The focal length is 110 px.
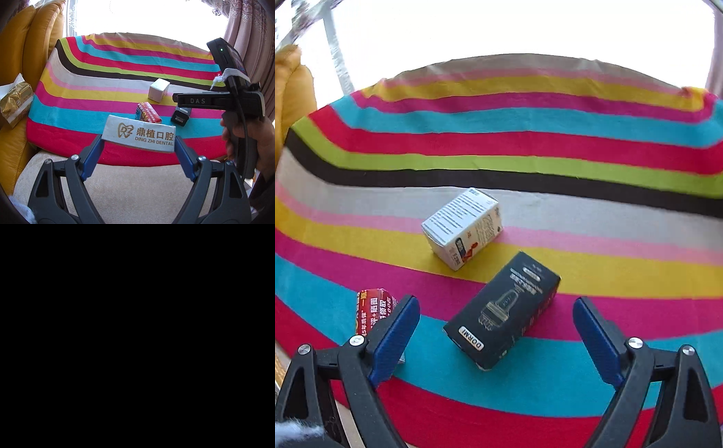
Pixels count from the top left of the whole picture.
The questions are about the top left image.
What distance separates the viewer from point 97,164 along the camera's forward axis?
0.519 ft

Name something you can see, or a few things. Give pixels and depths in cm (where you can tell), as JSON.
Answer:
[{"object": "red box", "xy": [148, 114], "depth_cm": 20.2}, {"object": "beige cushion", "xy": [137, 189], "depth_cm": 13.4}, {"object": "yellow leather sofa", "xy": [17, 51]}, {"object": "black box", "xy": [181, 117], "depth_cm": 23.0}, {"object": "gold foil packet", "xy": [15, 101]}, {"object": "striped cloth", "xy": [103, 96], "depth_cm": 29.3}]

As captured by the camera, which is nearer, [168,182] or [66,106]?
[168,182]

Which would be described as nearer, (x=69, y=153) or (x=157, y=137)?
(x=157, y=137)

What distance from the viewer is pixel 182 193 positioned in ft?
0.420

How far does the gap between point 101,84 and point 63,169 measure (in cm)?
31.6

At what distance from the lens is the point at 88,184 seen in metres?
0.127

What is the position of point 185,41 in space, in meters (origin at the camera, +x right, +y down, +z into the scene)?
(0.304, -0.431, 0.537)

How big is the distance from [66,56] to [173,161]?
19.49 inches

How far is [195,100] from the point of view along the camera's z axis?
0.132m

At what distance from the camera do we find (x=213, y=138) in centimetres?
21.9

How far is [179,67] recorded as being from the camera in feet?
1.638

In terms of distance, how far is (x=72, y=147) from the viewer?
17.1 cm

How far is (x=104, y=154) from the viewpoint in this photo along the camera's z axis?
174mm

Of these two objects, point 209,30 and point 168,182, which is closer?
point 168,182

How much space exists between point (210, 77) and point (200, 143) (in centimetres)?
44.3

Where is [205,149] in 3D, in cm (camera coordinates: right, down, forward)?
(15.3, 9.6, 19.6)

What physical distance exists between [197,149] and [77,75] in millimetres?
449
